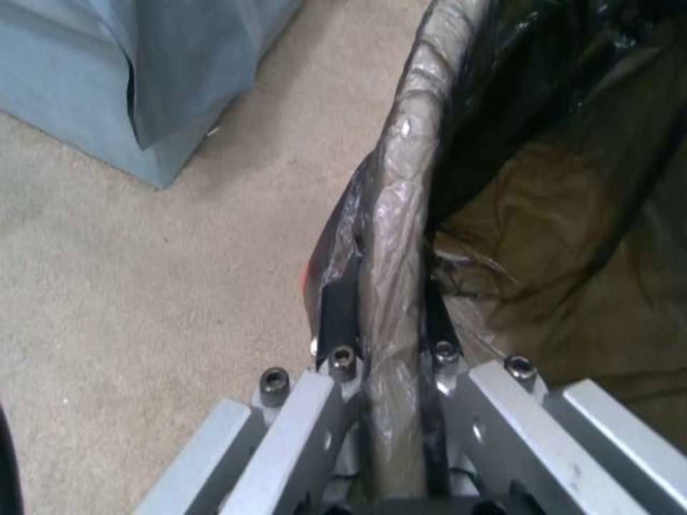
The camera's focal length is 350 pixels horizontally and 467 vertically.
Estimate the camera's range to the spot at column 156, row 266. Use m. About 0.451 meters
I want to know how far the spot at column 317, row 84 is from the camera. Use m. About 0.665 meters
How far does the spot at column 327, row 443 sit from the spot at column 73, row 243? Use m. About 0.493 meters
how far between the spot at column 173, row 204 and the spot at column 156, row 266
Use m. About 0.077 meters
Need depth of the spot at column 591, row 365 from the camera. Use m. About 0.212 meters
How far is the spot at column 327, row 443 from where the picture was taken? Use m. About 0.088 meters
